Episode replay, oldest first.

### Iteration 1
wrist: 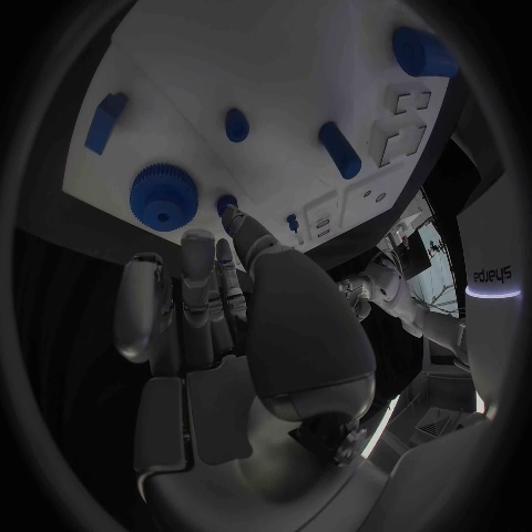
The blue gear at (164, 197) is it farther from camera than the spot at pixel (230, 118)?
Yes.
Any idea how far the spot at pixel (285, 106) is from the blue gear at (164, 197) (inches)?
Approx. 3.9 inches.
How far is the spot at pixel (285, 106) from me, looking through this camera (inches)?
Approx. 2.8 inches.

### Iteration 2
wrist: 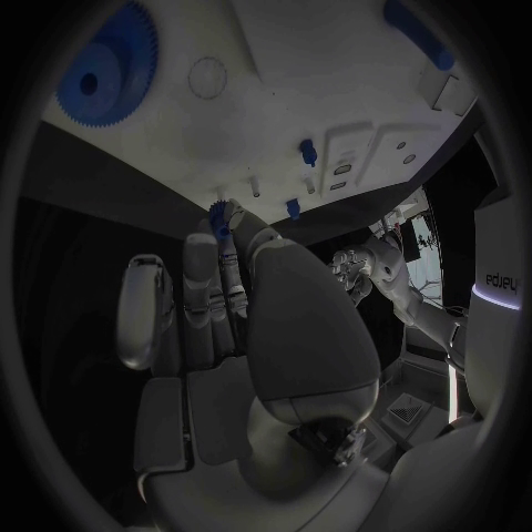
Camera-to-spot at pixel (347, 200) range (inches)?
Approx. 10.6 inches.
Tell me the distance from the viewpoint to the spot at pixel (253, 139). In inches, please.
Approx. 4.4 inches.
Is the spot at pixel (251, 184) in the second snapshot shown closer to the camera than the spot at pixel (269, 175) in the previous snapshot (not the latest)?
No.
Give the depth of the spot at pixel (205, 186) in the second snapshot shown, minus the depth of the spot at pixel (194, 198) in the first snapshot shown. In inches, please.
1.3 inches.
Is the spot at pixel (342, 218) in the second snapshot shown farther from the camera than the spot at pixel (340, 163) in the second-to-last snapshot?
Yes.
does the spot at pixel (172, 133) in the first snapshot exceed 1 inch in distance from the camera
Yes.
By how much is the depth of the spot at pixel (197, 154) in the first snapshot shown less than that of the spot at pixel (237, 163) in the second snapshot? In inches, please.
1.5 inches.
